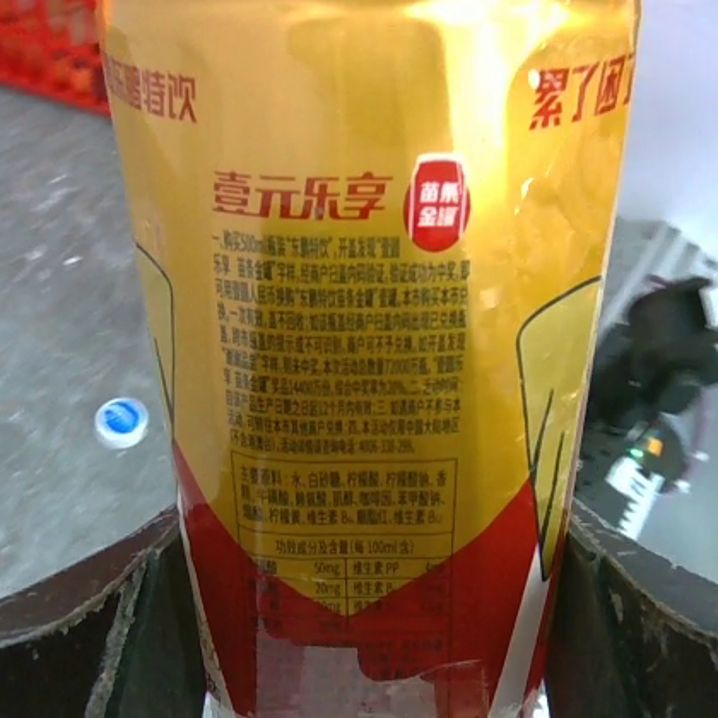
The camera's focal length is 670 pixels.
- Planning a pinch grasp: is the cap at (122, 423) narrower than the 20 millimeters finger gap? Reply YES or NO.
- NO
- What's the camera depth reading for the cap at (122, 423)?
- about 440 millimeters
